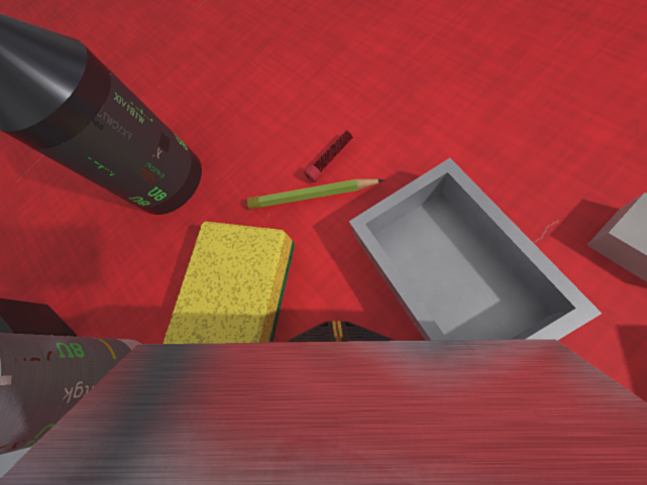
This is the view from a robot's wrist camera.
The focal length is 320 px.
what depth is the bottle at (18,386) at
13.4 cm
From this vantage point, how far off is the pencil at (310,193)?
22.1 cm
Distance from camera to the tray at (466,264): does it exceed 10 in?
nope
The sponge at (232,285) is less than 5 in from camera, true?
nope
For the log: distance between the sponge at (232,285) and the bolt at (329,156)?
11.3 cm
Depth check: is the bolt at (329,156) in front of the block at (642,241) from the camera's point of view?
nope
